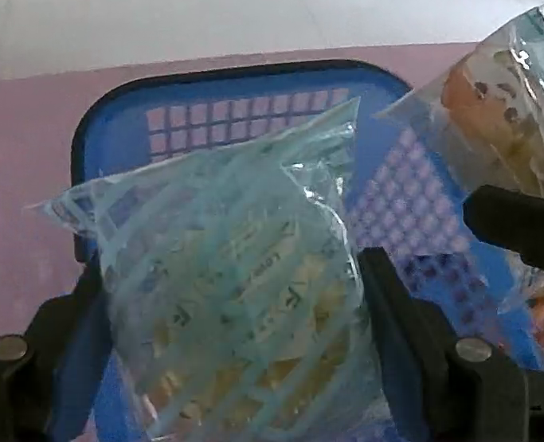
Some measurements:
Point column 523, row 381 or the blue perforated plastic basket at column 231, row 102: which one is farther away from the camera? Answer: The blue perforated plastic basket at column 231, row 102
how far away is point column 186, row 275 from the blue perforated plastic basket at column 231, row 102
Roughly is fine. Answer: Around 7 inches
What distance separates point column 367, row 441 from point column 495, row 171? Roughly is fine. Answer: Around 8 inches
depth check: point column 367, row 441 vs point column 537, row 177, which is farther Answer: Point column 367, row 441
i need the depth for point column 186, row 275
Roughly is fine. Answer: Around 4 inches
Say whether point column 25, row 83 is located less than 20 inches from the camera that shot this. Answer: Yes
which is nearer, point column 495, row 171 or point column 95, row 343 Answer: Point column 95, row 343
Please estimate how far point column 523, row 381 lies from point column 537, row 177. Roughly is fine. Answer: Around 3 inches
